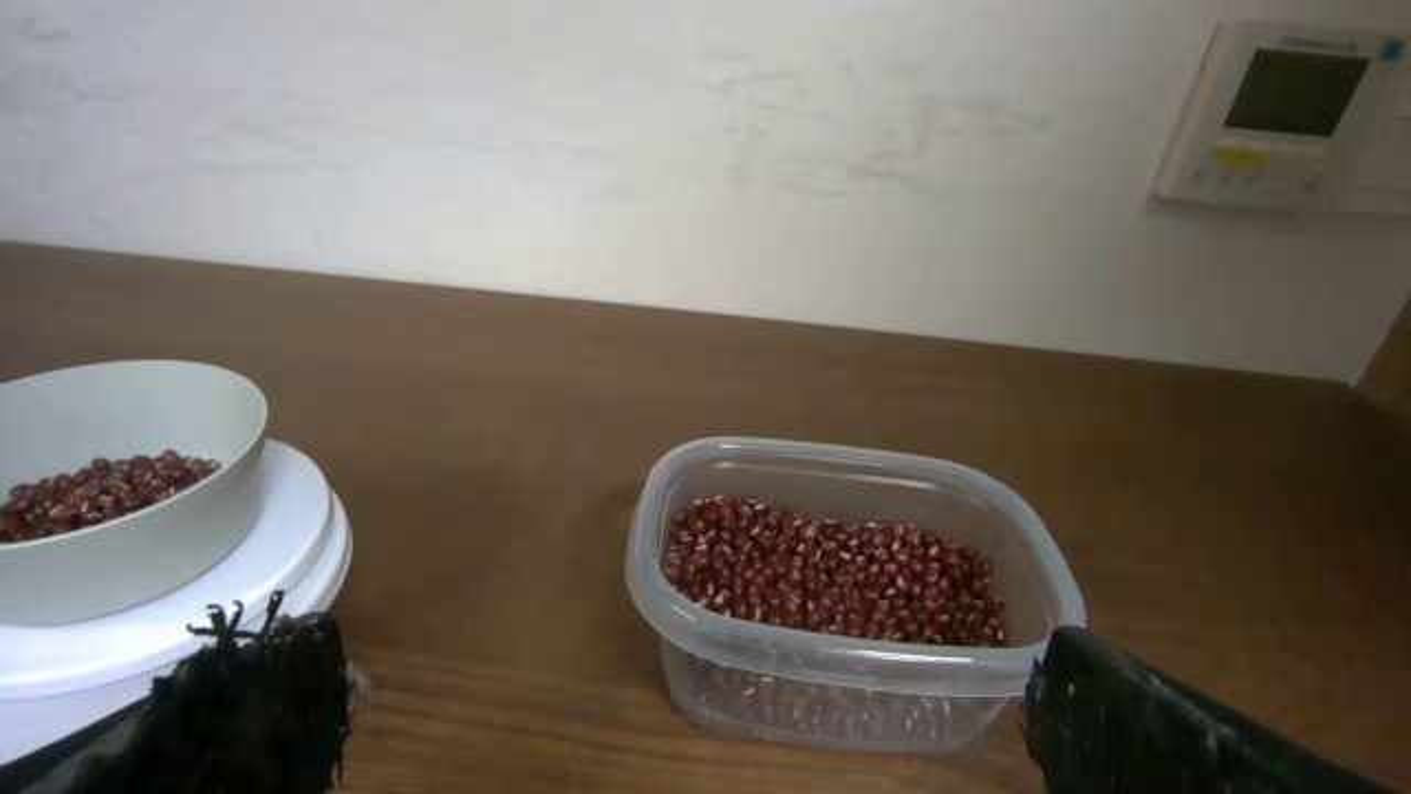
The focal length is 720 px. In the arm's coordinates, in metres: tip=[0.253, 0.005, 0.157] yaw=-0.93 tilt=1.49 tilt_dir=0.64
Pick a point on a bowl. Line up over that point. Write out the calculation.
Bowl: pixel (821, 691)
Spot straight below the gripper: below the image
Gap right in the image ≈ 0.051 m
Gap up in the image ≈ 0.098 m
Image right, in the arm's axes = (cos(yaw), sin(yaw)) = (cos(-0.93), sin(-0.93)) = (0.598, -0.802)
Image up, in the arm's axes = (-sin(yaw), cos(yaw)) = (0.802, 0.598)
Move = gap right × image right + gap up × image up = 0.051 × (0.598, -0.802) + 0.098 × (0.802, 0.598) = (0.109, 0.018) m
Goal = tip + move = (0.253, 0.005) + (0.109, 0.018) = (0.362, 0.023) m
Distance to move = √(0.109² + 0.018²) = 0.110 m
Lined up before the move (within 0.02 m)? 0.110 ≥ 0.02, so no
